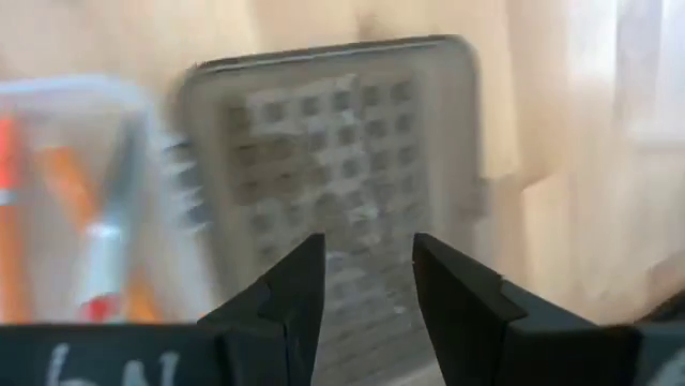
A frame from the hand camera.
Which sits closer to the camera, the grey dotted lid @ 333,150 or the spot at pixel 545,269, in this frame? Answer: grey dotted lid @ 333,150
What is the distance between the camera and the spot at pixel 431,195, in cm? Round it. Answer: 21
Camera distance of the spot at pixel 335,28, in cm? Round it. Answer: 17
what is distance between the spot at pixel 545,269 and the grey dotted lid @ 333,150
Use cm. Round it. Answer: 20
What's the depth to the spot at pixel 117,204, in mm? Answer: 154
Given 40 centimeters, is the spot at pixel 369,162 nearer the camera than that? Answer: yes
